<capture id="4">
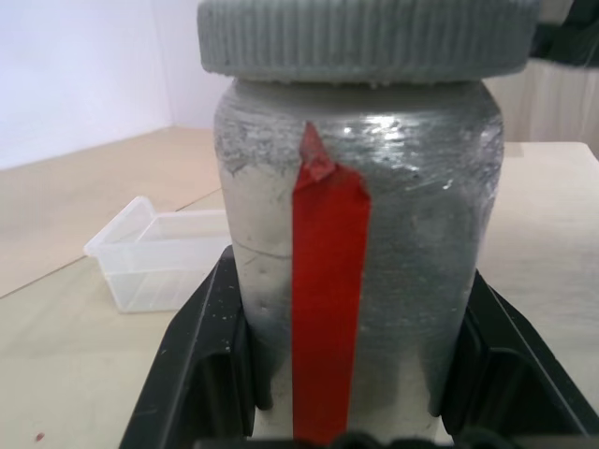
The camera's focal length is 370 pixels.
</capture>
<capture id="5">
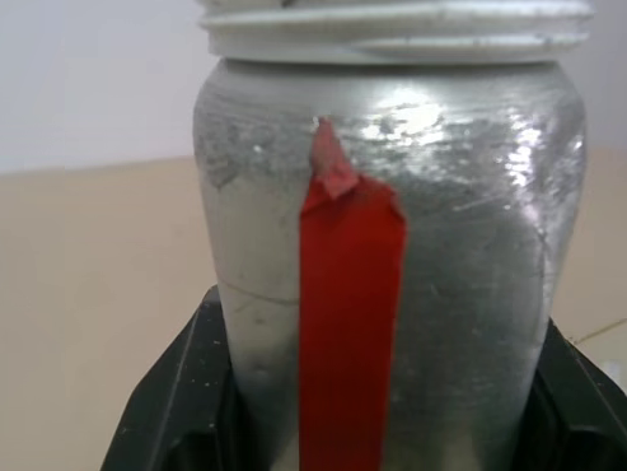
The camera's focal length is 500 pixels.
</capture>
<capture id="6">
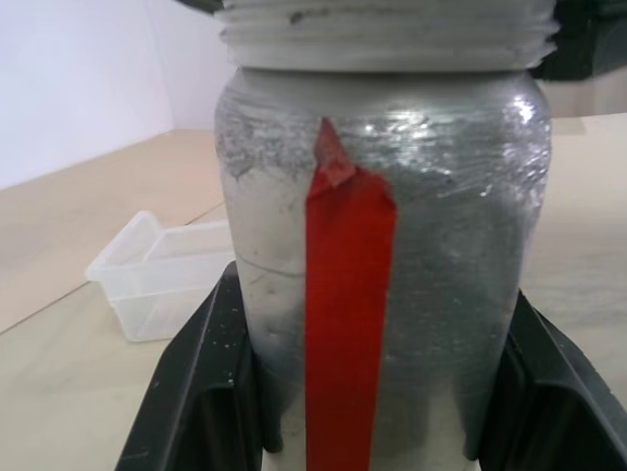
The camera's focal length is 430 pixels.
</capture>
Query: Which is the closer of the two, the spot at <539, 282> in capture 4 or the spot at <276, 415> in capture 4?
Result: The spot at <276, 415> in capture 4, I think.
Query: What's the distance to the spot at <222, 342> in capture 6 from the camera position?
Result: 6.4 cm.
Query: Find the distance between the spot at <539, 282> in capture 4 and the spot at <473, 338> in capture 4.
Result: I get 20.0 cm.
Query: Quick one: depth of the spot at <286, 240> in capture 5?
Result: Depth: 5.6 cm.
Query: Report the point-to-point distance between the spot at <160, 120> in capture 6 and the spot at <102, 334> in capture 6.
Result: I get 62.7 cm.
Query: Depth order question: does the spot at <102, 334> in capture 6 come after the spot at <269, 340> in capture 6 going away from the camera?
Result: yes
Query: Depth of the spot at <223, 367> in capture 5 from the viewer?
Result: Approximately 6.5 cm.
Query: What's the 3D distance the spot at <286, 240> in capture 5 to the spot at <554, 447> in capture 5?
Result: About 4.0 cm, straight-line.
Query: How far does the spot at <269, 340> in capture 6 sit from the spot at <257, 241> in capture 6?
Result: Somewhere around 1.5 cm.
